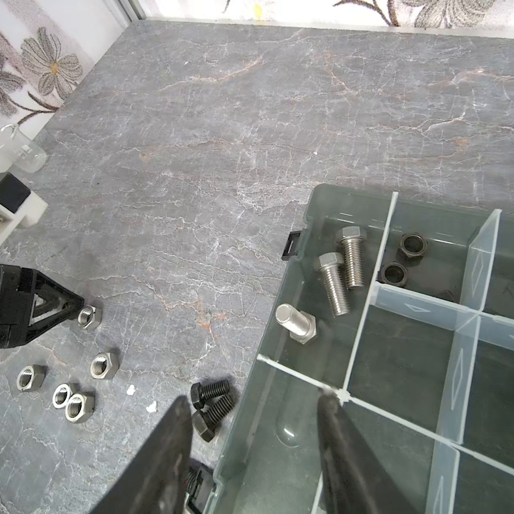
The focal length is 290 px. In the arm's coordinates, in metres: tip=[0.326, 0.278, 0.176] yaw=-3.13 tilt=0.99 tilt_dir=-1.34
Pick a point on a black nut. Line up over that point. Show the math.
Black nut: at (394, 272)
Spot straight below the gripper: (311, 416)
Error right in the image ~ 0.081 m
Error up in the image ~ 0.104 m
Image right, in the arm's axes = (cos(yaw), sin(yaw)) = (cos(-3.13), sin(-3.13)) = (-1.000, -0.012)
Image up, in the arm's axes = (-sin(yaw), cos(yaw)) = (0.012, -1.000)
Move = error right * image right + error up * image up = 0.081 * (-1.000, -0.012) + 0.104 * (0.012, -1.000) = (-0.080, -0.105) m
Goal = tip + move = (0.326, 0.278) + (-0.080, -0.105) = (0.246, 0.173) m
Length of the move = sqrt((-0.080)**2 + (-0.105)**2) = 0.132 m
Lined up before moving (within 0.02 m)? 0.132 >= 0.02, so no
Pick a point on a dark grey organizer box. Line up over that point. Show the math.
Dark grey organizer box: at (483, 388)
Spot straight below the gripper: (311, 416)
Error right in the image ~ 0.122 m
Error up in the image ~ 0.019 m
Image right, in the arm's axes = (cos(yaw), sin(yaw)) = (cos(-3.13), sin(-3.13)) = (-1.000, -0.012)
Image up, in the arm's axes = (-sin(yaw), cos(yaw)) = (0.012, -1.000)
Move = error right * image right + error up * image up = 0.122 * (-1.000, -0.012) + 0.019 * (0.012, -1.000) = (-0.122, -0.020) m
Goal = tip + move = (0.326, 0.278) + (-0.122, -0.020) = (0.204, 0.258) m
Length of the move = sqrt((-0.122)**2 + (-0.020)**2) = 0.124 m
Lined up before moving (within 0.02 m)? 0.124 >= 0.02, so no
